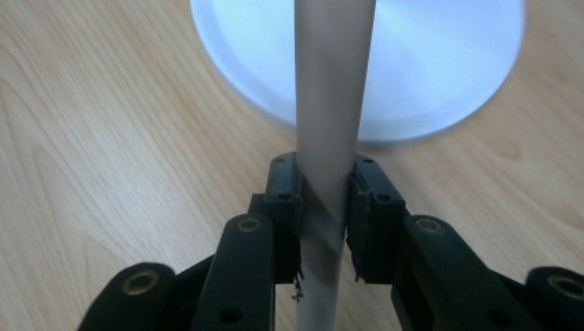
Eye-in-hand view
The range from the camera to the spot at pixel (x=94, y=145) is 16.4 cm.
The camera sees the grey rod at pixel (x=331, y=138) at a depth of 7.8 cm.
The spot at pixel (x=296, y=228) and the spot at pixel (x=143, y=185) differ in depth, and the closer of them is the spot at pixel (x=296, y=228).
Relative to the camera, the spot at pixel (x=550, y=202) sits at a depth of 16.9 cm.
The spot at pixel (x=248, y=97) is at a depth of 16.4 cm.
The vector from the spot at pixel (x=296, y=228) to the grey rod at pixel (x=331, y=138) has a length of 2.5 cm.
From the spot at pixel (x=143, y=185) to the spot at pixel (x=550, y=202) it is 22.7 cm.
